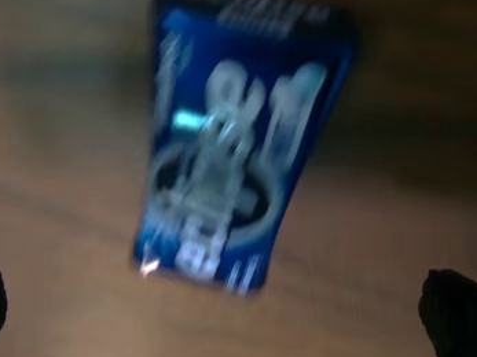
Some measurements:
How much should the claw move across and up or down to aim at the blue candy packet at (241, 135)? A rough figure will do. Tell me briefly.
About 0 centimeters to the right and 3 centimeters up.
